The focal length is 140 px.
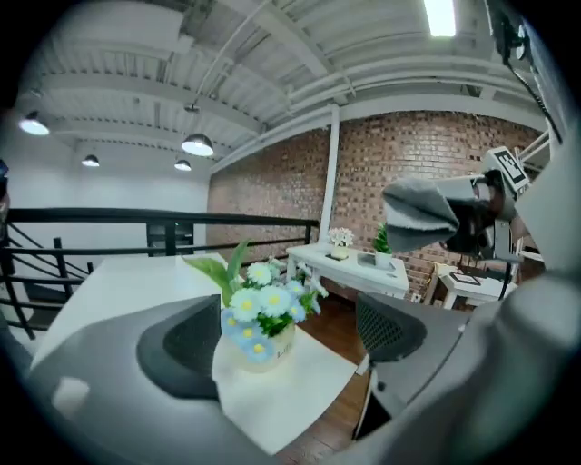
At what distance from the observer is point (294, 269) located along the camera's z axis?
40.21 inches
